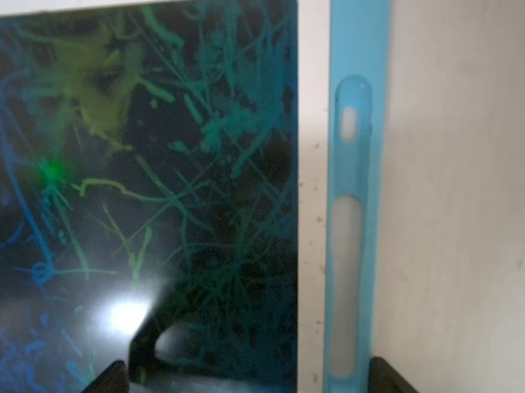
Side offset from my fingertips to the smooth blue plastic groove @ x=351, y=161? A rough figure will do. Probably 0.03 meters to the right.
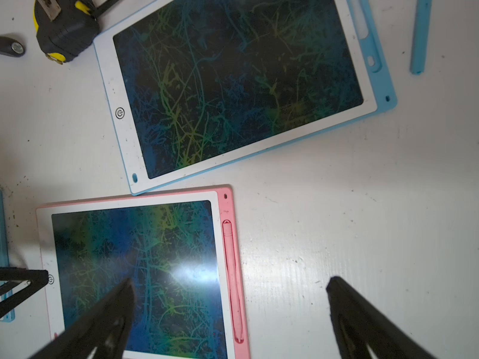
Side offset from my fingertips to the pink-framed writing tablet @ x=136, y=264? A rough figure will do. Probably 0.11 meters to the left.
